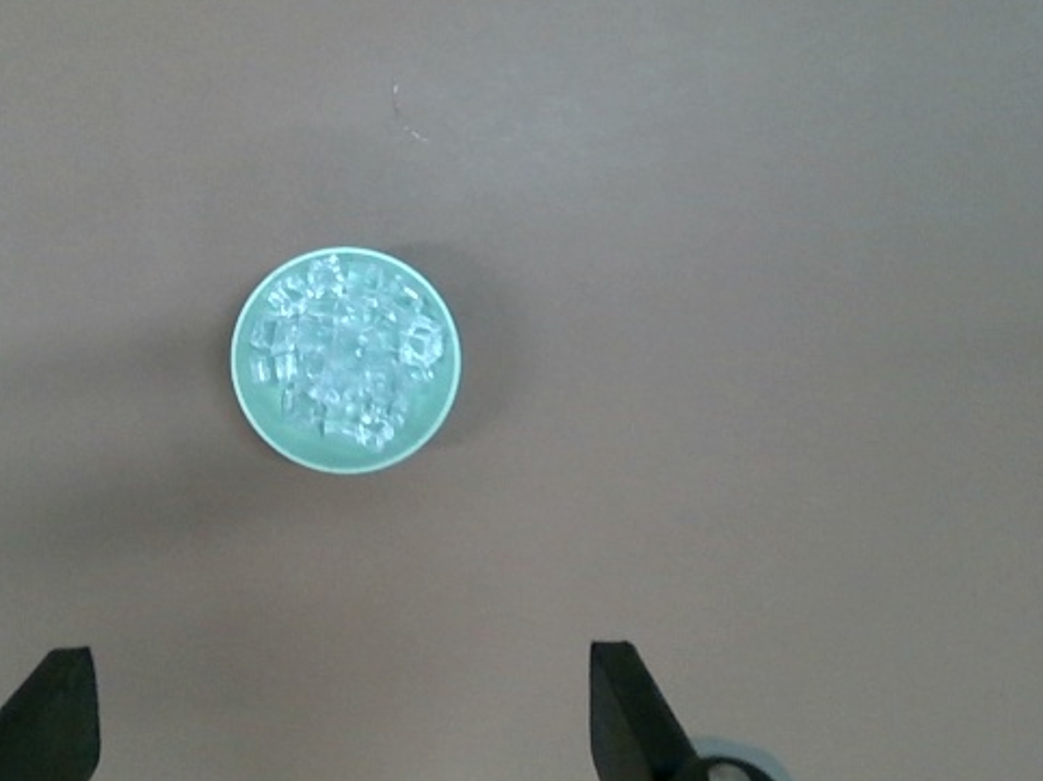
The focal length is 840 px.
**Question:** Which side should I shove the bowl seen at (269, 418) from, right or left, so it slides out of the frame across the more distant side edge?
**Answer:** Left

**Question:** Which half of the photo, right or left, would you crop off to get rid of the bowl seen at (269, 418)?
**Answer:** Left

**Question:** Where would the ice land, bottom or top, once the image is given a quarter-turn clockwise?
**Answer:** Top

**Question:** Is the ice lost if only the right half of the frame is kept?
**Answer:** Yes

